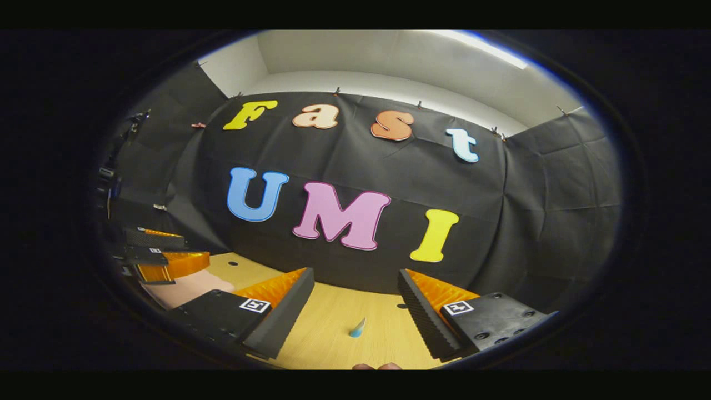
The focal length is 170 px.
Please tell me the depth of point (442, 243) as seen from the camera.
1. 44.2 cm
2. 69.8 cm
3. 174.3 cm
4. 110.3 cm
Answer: 2. 69.8 cm
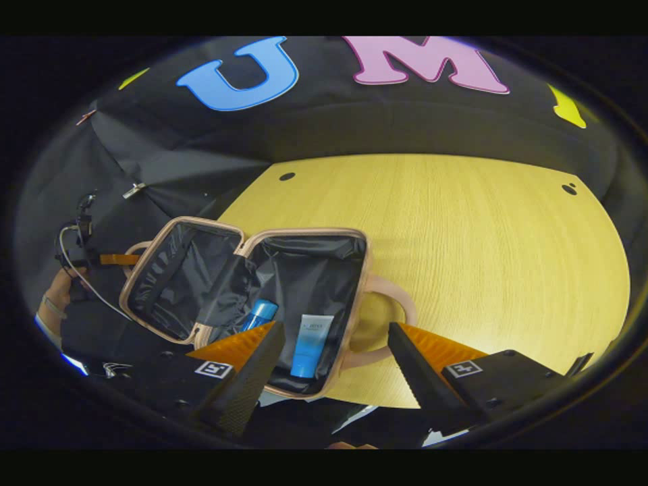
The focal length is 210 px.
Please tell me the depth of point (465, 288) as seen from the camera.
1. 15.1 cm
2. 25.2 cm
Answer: 2. 25.2 cm
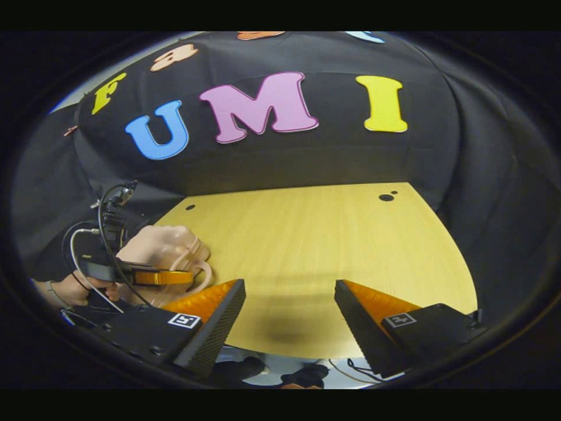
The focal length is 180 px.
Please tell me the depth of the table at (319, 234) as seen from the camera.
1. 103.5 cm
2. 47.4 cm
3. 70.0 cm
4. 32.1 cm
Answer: 2. 47.4 cm
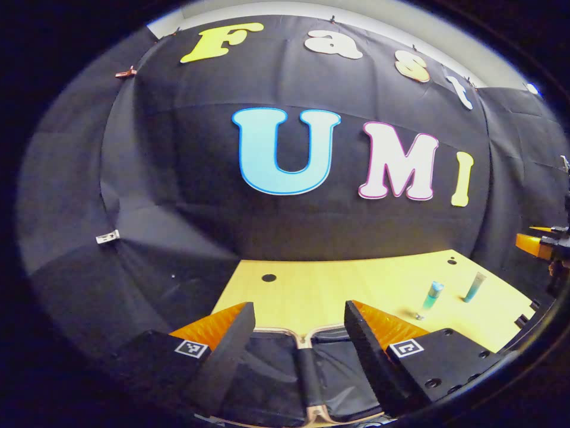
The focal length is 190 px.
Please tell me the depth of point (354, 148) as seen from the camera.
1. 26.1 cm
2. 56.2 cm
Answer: 2. 56.2 cm
